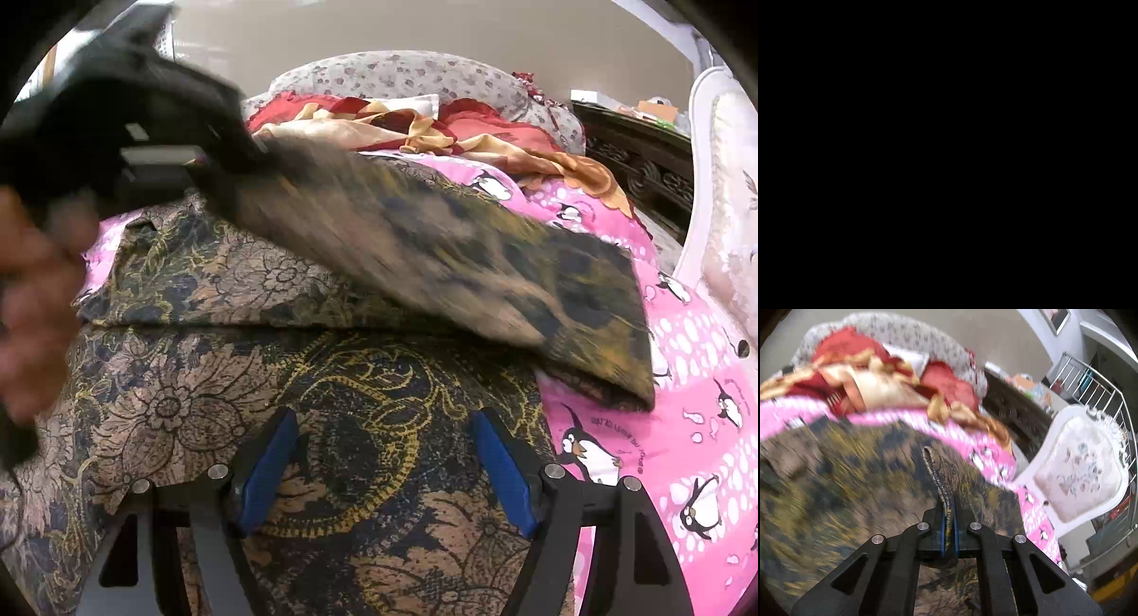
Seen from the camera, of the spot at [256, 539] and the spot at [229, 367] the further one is the spot at [229, 367].
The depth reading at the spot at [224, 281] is 198 millimetres.
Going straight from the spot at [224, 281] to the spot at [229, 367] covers 86 millimetres.
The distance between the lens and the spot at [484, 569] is 73 millimetres.
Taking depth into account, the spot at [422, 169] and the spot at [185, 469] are 300 millimetres apart.
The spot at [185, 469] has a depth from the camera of 101 millimetres.
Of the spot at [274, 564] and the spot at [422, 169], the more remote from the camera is the spot at [422, 169].
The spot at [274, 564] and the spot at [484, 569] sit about 74 millimetres from each other.
